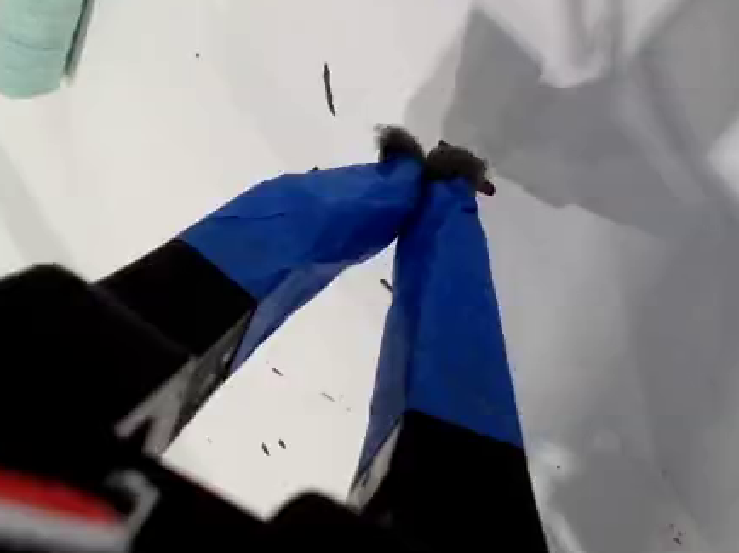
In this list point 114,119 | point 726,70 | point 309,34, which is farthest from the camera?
point 114,119

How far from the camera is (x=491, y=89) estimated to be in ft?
0.492

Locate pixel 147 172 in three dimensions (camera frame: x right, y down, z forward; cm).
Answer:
(-6.3, -3.0, 24.0)

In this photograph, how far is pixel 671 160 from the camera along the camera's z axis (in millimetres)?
132

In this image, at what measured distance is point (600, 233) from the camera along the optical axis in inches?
5.75

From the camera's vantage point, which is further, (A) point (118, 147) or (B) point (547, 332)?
(A) point (118, 147)

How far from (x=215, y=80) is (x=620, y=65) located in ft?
0.349

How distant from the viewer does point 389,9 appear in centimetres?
15.9

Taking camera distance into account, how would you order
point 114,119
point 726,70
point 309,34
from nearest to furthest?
1. point 726,70
2. point 309,34
3. point 114,119

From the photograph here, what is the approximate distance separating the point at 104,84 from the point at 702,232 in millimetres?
174

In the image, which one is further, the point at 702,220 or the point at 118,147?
the point at 118,147

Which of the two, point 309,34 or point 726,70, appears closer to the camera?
point 726,70

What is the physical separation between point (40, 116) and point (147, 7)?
0.081 m

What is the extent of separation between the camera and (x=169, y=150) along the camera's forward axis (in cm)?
22.8

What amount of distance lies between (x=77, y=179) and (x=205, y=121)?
0.079 meters

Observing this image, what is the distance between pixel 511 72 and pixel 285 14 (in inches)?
2.29

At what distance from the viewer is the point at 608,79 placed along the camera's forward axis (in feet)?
0.442

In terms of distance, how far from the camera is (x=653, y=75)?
0.129 m

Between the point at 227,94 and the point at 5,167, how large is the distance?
14.3 centimetres

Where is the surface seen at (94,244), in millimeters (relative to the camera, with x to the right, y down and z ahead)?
(-90, -11, 279)

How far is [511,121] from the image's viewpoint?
15.0cm

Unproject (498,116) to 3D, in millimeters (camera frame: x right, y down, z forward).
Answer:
(24, -29, 151)

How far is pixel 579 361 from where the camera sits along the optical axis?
0.521ft
